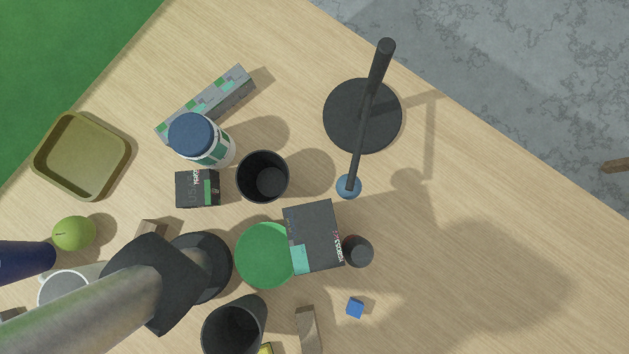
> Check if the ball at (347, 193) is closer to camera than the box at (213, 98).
yep
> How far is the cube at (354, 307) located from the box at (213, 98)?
17.7 inches
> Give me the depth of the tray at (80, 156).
23.5 inches
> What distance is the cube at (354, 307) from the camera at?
20.5 inches
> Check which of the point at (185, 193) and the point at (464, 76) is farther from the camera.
the point at (464, 76)
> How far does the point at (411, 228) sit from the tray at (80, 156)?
25.9 inches
